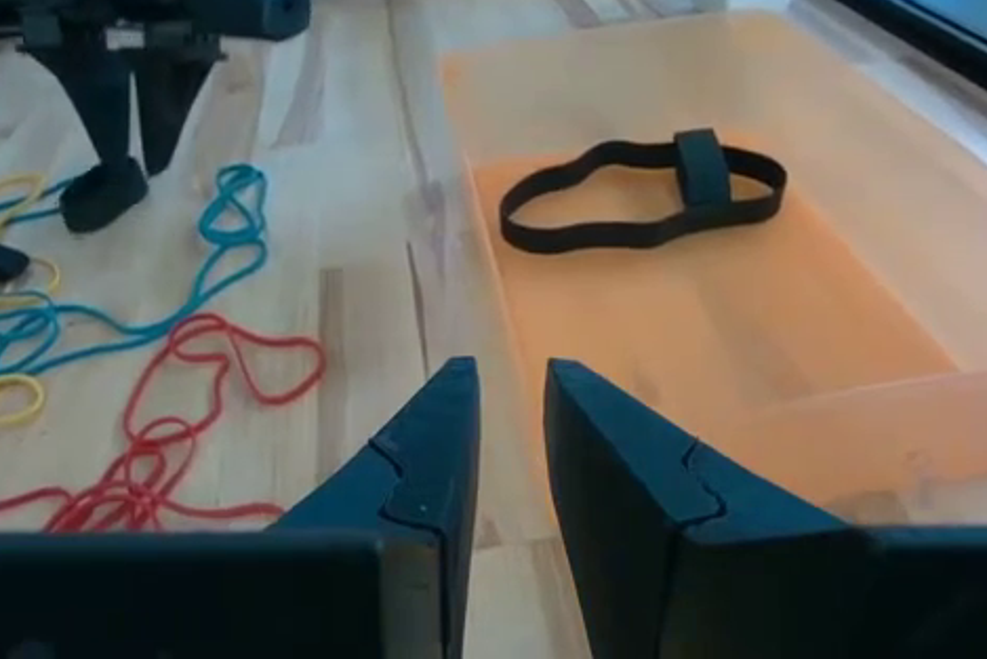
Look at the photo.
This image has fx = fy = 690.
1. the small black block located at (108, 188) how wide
Approx. 29 mm.
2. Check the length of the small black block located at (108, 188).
Approx. 50 mm.
